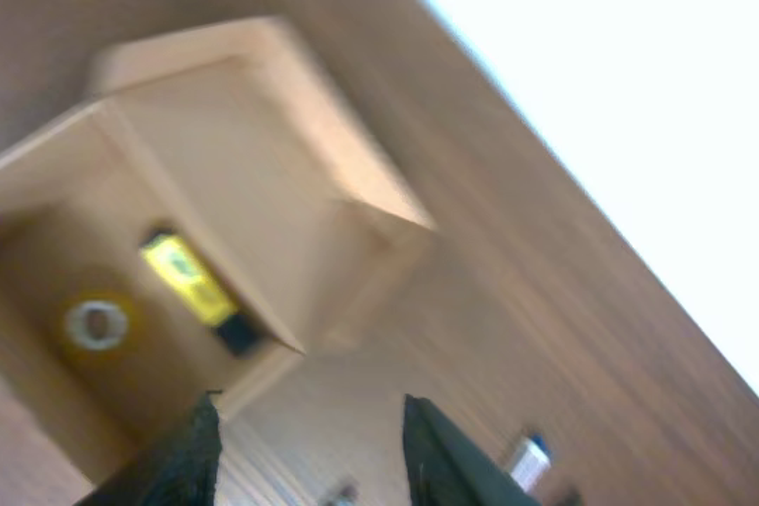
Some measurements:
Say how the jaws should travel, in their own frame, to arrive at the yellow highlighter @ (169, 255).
11.2 cm to the left; 7.6 cm down; 24.2 cm forward
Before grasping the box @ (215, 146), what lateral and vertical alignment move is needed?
6.7 cm to the left; 0.9 cm up
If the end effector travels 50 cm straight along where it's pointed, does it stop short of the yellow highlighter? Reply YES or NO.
NO
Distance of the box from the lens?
30.3 cm
